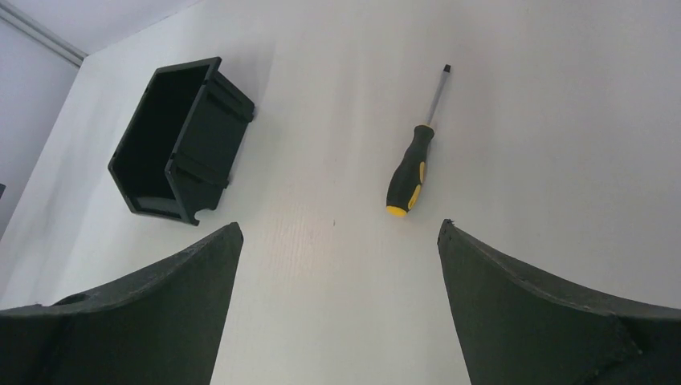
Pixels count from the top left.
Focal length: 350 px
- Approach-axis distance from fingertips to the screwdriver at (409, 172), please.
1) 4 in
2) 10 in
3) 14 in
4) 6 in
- 1) 4 in
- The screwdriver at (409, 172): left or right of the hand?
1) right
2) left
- 1) right
